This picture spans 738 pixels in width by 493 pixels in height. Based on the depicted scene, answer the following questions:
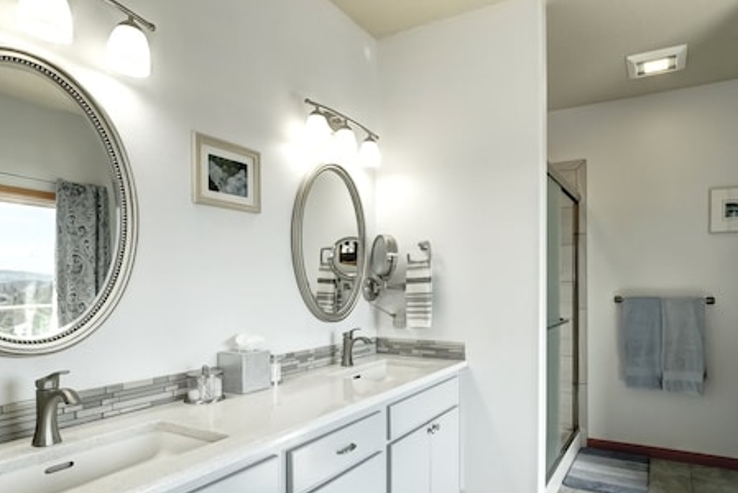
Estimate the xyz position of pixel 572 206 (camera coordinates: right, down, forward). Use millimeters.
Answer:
(1516, -296, 3356)

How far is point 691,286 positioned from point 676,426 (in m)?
0.99

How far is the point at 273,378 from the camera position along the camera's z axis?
5.96ft

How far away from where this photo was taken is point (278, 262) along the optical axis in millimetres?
2026

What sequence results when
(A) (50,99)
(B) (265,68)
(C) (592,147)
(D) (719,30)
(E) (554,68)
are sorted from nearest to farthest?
(A) (50,99) < (B) (265,68) < (D) (719,30) < (E) (554,68) < (C) (592,147)

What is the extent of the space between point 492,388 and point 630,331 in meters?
1.55

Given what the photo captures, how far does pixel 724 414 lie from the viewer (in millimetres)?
2861

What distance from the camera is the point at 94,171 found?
1469 mm

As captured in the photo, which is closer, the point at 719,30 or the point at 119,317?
the point at 119,317

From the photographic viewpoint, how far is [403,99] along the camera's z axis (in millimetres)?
2601

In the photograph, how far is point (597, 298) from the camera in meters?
3.34

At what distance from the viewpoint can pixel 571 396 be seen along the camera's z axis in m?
3.22

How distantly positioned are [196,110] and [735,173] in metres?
3.26

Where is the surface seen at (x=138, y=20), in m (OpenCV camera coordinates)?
(-0.66, -0.66, 1.53)

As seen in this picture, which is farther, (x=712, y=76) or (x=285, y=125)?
(x=712, y=76)

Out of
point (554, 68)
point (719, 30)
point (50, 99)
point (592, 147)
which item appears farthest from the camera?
point (592, 147)

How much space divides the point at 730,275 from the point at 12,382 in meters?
3.70

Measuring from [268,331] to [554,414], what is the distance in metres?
1.82

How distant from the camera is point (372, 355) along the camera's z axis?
98.8 inches

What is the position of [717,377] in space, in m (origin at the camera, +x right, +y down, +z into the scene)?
(2.39, 0.89, 2.91)

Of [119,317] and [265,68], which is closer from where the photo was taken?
[119,317]

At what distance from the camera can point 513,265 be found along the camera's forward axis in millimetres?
2188

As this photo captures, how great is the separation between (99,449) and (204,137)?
1.04 meters
